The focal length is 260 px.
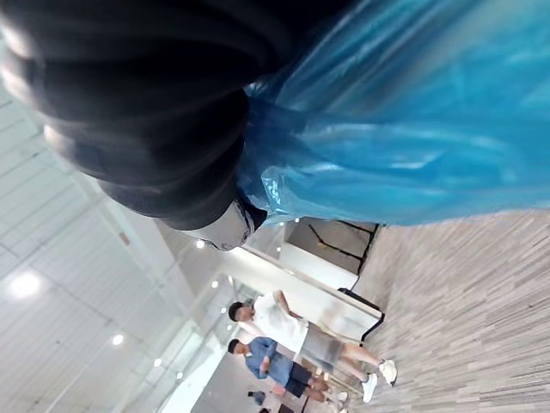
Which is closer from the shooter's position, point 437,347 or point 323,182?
point 323,182

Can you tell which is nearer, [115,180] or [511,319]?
[115,180]

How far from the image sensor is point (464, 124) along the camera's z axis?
0.063 meters

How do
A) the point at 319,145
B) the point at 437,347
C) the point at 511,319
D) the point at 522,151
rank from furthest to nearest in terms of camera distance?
the point at 437,347 → the point at 511,319 → the point at 319,145 → the point at 522,151

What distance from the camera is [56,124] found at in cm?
6.1

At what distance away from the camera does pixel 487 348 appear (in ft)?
4.175

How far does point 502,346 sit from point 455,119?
5.393 feet

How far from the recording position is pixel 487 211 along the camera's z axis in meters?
0.085

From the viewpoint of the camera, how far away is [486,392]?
1.141 m

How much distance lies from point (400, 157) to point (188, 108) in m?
0.059

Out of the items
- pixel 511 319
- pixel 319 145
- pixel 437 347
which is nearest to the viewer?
pixel 319 145

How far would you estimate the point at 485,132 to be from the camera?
0.203 ft

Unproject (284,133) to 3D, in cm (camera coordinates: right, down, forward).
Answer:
(0.5, -2.6, 8.1)

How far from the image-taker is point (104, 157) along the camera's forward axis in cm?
6.7

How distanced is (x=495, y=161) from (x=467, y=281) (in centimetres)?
214.4

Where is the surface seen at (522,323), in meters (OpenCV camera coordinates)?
(1.118, 0.477, 1.120)

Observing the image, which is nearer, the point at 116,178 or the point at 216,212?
the point at 116,178

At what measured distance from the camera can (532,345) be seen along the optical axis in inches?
39.86

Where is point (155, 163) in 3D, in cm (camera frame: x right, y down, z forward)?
(-3.1, -1.4, 7.2)

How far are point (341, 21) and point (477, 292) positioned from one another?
202.5 centimetres

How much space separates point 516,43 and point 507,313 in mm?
1702

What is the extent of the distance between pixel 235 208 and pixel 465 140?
83 mm

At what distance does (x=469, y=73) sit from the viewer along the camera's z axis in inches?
2.27
